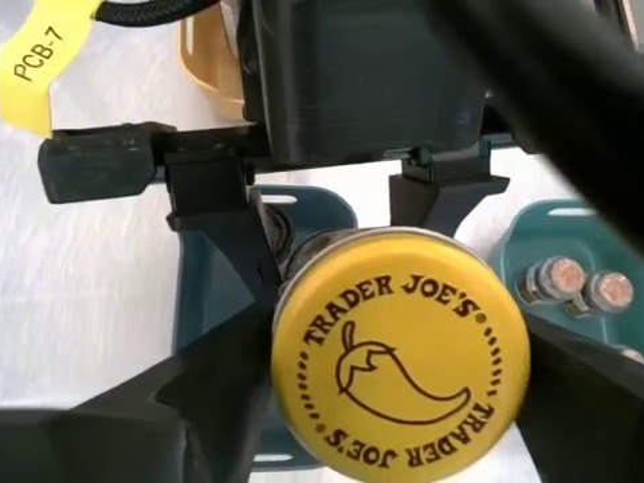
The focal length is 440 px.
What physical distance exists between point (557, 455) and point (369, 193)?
0.374m

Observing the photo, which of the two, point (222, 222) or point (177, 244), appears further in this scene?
point (177, 244)

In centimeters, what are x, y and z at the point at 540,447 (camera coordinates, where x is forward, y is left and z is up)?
(8.1, -4.2, -4.0)

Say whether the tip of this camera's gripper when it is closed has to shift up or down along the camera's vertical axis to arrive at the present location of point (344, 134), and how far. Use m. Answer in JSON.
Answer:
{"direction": "up", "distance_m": 0.044}

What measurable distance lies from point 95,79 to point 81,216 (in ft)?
0.475

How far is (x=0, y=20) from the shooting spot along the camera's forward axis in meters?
0.459

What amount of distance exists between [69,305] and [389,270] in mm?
400

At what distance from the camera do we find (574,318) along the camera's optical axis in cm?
40.3

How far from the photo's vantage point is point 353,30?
90 mm

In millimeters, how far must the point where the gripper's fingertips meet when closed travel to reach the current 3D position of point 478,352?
31

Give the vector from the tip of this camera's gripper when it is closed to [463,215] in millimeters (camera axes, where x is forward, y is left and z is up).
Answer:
(59, -40, 29)

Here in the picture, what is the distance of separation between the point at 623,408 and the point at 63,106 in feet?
1.677

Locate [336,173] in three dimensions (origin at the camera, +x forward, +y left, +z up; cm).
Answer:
(44.7, -1.5, 6.9)

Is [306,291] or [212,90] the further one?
[212,90]

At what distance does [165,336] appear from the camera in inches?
15.45

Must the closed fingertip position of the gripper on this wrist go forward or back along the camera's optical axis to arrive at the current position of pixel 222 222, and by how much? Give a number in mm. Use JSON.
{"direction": "forward", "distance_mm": 40}

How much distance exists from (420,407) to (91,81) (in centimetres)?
48.7

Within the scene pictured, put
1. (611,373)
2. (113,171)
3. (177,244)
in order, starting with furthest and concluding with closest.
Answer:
(177,244) → (113,171) → (611,373)

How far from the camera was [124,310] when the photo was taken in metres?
0.397

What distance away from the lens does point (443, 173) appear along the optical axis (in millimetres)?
159

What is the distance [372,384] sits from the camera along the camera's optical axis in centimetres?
8.2

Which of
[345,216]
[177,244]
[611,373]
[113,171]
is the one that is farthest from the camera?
[177,244]

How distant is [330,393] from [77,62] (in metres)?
0.498

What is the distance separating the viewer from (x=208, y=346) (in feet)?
0.256

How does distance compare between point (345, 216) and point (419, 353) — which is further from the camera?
point (345, 216)

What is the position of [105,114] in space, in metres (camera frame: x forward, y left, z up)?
(0.443, 0.216, 0.127)

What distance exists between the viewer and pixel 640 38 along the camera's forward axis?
511mm
